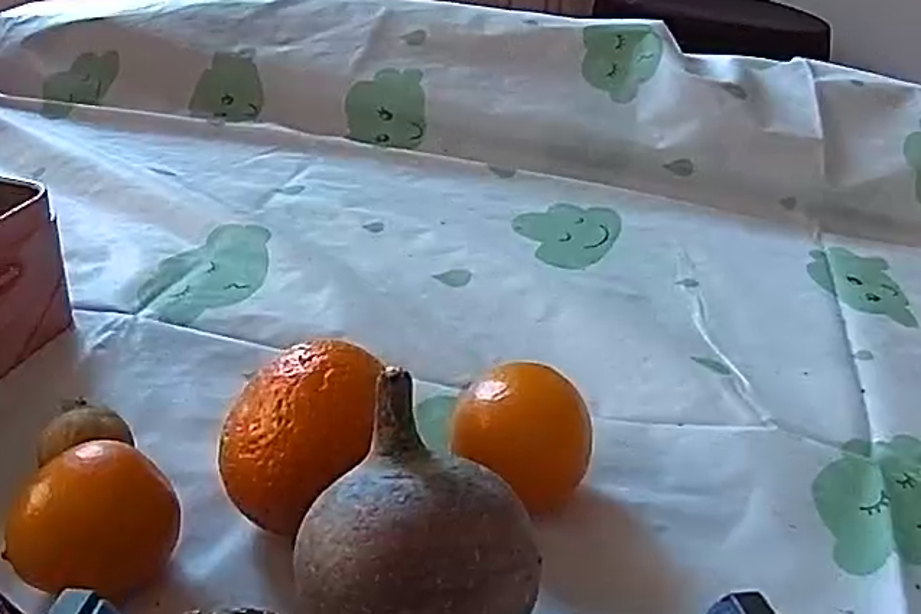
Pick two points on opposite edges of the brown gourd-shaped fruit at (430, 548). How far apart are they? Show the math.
Physical size: about 4.4 cm
Endpoints: (325, 492), (533, 604)
Size in pixels = sqrt((533 - 325)^2 + (604 - 492)^2) = 236 px
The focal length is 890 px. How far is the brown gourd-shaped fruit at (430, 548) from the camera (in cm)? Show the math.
Depth = focal length * physical size / size in pixels = 890 * 4.4 / 236 = 16.6 cm
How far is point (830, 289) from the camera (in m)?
0.326
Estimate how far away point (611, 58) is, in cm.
42.9
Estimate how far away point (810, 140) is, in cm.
38.7
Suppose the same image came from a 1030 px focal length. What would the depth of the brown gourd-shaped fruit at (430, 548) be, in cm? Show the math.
Depth = focal length * physical size / size in pixels = 1030 * 4.4 / 236 = 19.2 cm
